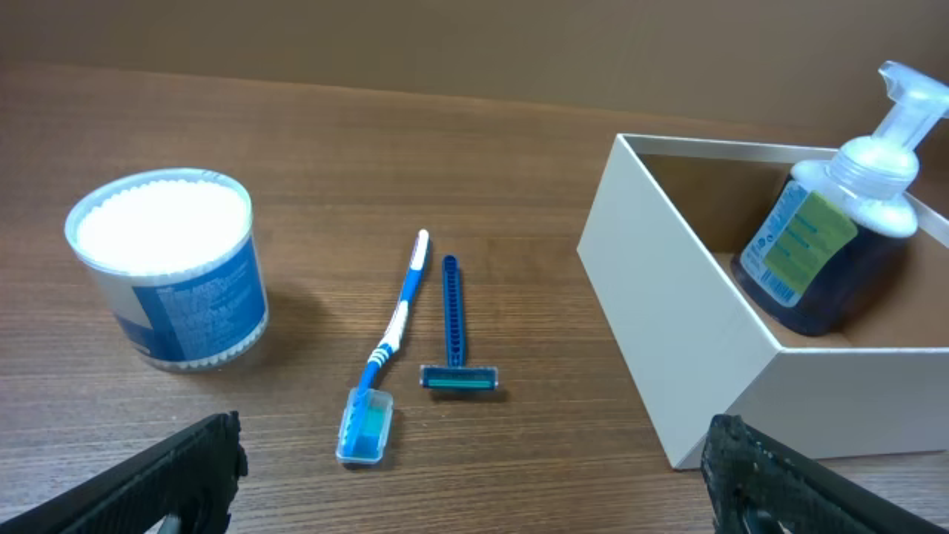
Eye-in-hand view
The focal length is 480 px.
- tcp to the bottle along the approach axis, how far
1) 17.3in 2) 8.4in
- 2) 8.4in
- Is the bottle rightward of where the gripper currently is?
1) Yes 2) No
- 1) Yes
